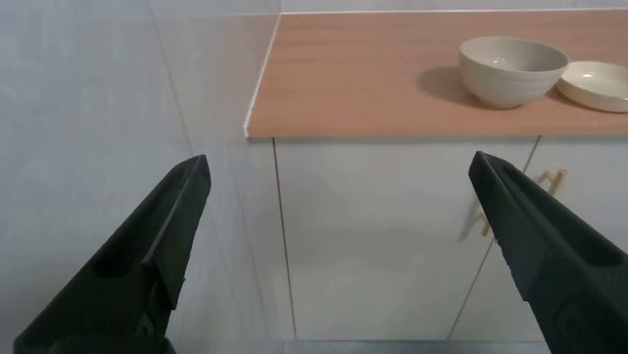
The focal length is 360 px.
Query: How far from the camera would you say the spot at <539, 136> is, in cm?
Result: Approximately 46.1cm
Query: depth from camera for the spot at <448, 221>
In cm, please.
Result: Approximately 56.4cm
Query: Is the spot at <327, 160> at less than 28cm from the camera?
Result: No
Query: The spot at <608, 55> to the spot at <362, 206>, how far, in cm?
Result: Approximately 61.4cm
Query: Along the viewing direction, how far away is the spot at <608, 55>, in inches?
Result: Approximately 27.8in
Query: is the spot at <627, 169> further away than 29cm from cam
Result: Yes
